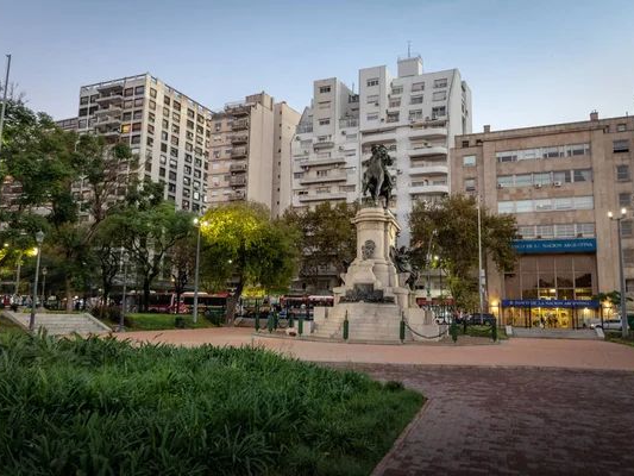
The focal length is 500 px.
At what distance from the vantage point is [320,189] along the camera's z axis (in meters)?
75.4

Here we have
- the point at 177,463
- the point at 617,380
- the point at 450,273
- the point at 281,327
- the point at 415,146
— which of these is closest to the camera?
the point at 177,463

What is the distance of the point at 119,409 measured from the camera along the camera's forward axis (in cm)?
585

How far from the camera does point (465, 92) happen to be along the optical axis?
7690 cm

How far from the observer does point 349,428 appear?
5911 millimetres

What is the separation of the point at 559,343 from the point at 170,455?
28064 mm

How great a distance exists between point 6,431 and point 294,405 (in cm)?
312

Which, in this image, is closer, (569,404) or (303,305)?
(569,404)

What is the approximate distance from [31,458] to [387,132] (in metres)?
70.9

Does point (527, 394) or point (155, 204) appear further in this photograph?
point (155, 204)

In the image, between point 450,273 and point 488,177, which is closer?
point 450,273

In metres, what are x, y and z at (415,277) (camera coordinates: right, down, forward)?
(5.72, 2.31, 29.21)

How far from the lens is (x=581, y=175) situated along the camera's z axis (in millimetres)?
53755

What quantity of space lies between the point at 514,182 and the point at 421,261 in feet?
47.7

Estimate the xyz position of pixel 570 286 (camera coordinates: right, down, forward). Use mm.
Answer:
(26048, 4955, 52266)

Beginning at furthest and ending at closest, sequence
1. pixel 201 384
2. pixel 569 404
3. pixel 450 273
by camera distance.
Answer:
pixel 450 273
pixel 569 404
pixel 201 384

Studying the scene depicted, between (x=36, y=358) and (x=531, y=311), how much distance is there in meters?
50.7

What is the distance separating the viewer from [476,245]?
49573mm

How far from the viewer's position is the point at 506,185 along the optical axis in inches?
2220

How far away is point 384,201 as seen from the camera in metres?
30.5

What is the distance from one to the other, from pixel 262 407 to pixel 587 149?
57.4 metres

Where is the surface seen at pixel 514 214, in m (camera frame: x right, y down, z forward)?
(21.47, -2.52, 55.11)

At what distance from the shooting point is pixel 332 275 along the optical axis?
219 feet
